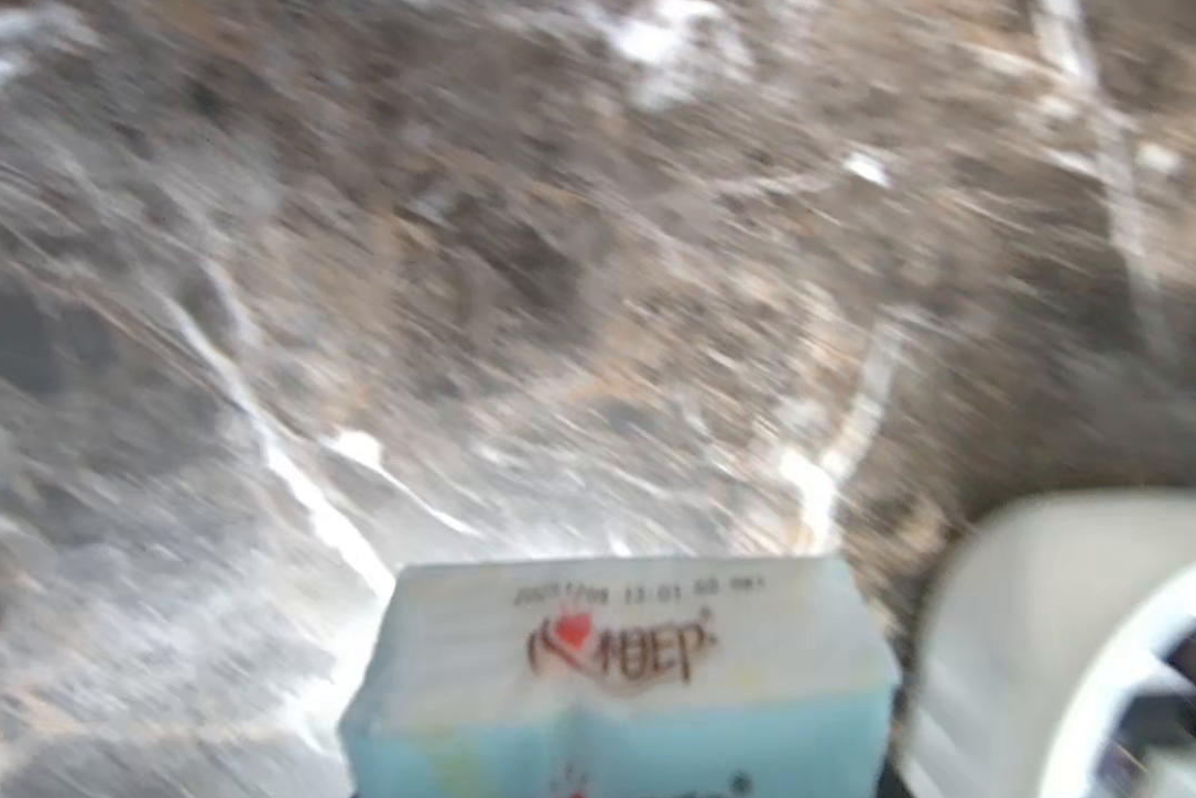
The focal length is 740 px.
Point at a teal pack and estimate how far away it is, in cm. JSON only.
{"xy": [618, 728], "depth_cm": 6.3}
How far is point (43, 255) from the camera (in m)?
0.144
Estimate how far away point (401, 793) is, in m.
0.064
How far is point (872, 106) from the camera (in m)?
0.192
